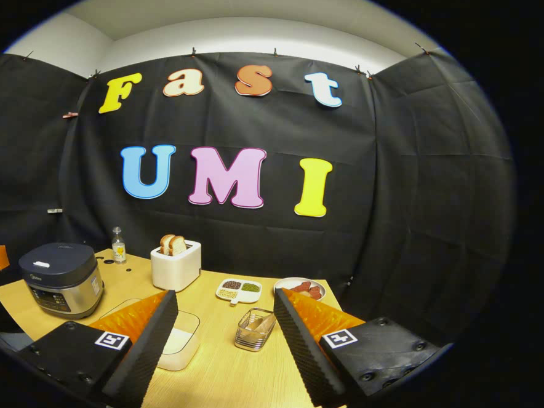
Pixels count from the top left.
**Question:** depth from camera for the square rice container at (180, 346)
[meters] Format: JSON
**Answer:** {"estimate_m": 0.295}

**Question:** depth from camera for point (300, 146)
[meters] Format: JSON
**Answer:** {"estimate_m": 0.902}

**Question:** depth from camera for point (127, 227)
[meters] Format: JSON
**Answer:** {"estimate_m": 0.820}

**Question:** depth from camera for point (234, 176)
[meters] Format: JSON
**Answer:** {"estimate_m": 0.873}

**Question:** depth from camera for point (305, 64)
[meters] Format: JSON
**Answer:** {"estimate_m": 0.869}

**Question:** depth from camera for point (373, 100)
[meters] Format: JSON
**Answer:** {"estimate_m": 0.920}

